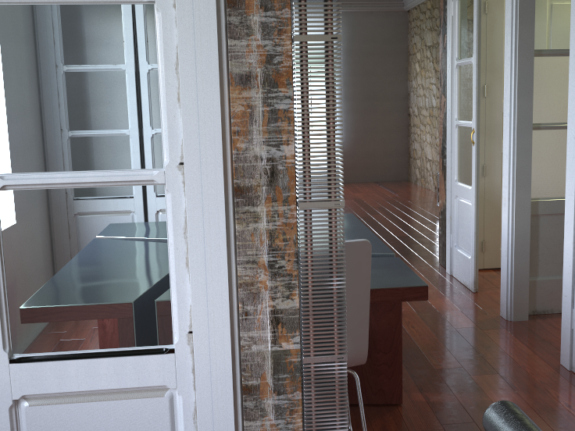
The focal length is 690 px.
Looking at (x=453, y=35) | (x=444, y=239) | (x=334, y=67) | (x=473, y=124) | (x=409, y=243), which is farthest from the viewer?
(x=409, y=243)

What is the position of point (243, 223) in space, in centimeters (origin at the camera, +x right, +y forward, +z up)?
(-11, 171, -2)

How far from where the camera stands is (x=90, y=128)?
1.68 meters

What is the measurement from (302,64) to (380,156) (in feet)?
32.8

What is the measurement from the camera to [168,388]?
1.80 metres

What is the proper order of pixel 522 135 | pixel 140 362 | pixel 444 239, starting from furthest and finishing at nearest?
pixel 444 239 > pixel 522 135 > pixel 140 362

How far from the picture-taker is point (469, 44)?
467 cm

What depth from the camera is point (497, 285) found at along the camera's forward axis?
4.94 metres

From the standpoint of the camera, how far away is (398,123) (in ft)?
37.5

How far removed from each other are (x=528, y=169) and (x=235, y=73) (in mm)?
2798

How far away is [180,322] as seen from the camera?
1.76 meters

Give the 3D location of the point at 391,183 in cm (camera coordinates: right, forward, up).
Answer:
(172, 1130, 53)

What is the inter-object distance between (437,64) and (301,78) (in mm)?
8376

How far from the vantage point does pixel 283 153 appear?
66.4 inches

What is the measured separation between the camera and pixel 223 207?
5.61ft

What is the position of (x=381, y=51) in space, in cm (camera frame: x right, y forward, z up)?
(154, 1124, 268)

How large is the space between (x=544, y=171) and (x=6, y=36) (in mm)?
3312

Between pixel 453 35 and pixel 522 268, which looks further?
pixel 453 35

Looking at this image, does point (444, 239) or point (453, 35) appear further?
point (444, 239)

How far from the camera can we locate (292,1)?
5.38 ft

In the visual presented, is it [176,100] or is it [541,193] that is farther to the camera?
[541,193]

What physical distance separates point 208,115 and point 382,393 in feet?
5.99

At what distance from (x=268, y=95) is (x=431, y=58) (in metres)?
8.70
